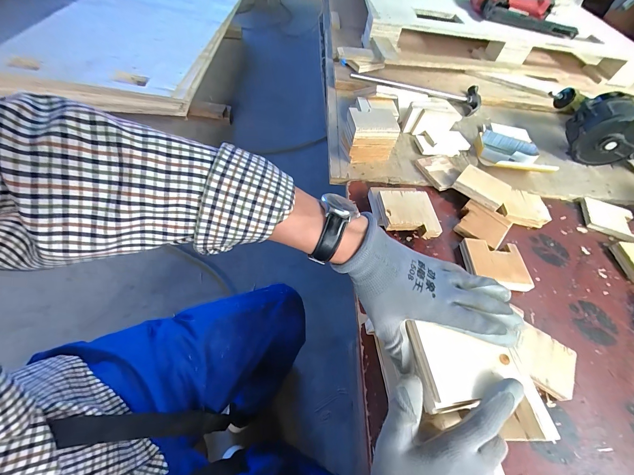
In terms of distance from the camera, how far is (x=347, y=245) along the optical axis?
26.5 cm

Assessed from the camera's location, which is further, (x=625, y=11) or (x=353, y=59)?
(x=625, y=11)

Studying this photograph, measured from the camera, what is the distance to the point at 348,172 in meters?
0.563

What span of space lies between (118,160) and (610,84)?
139.1cm

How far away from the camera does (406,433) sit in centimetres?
25.0

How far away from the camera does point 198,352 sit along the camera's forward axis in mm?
448

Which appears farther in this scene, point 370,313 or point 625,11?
point 625,11

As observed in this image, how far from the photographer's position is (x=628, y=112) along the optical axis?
0.577 metres

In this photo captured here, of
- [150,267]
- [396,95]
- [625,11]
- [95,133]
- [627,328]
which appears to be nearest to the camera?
[95,133]

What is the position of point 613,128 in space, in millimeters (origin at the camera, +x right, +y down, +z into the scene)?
(628, -232, 587)

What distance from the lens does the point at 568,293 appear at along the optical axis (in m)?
0.443

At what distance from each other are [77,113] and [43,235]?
0.280 feet

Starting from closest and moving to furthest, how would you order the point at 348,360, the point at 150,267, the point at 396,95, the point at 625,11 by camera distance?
the point at 396,95 < the point at 348,360 < the point at 150,267 < the point at 625,11

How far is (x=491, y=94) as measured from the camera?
0.775 m

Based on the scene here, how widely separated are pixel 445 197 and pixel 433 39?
63.1cm

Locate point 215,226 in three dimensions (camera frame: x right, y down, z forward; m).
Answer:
(-0.085, -0.009, 0.231)

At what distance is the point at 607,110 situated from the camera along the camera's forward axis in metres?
0.587

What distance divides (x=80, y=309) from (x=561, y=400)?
1.262 m

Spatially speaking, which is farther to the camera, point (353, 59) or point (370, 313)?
point (353, 59)

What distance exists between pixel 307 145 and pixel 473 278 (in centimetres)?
138.4

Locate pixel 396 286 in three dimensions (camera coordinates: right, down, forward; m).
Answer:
(0.080, 0.049, 0.277)

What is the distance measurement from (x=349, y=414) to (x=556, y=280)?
701 mm

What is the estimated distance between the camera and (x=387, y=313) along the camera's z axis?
27.9 centimetres
